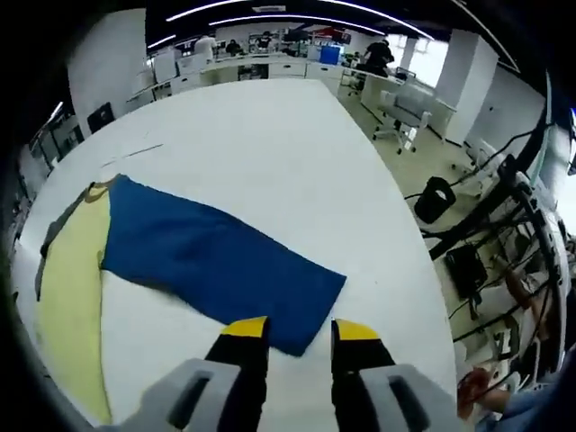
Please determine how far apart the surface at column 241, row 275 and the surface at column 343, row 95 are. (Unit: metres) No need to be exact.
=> 4.07
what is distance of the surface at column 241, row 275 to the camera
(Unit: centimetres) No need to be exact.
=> 18
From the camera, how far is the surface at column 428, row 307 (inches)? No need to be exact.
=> 7
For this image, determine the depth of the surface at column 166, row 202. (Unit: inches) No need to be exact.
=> 9
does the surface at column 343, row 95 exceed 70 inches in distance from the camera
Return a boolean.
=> true
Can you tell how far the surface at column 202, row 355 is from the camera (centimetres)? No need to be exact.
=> 13
